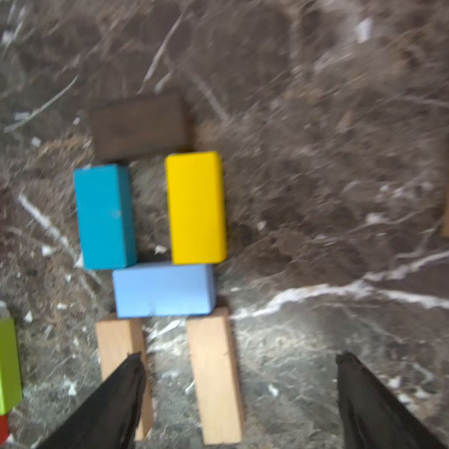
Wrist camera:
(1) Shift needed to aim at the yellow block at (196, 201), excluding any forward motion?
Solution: left 2.7 cm, up 3.4 cm
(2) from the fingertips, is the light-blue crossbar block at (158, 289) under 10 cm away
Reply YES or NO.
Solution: YES
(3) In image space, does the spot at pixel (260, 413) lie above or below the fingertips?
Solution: below
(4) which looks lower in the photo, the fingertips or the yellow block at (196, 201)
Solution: the fingertips
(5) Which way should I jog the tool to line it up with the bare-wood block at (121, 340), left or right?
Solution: left
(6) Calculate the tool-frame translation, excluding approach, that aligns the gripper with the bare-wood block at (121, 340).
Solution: left 7.7 cm, down 4.7 cm
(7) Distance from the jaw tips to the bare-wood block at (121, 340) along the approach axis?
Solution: 5.1 cm
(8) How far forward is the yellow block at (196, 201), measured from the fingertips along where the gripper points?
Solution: 7.4 cm
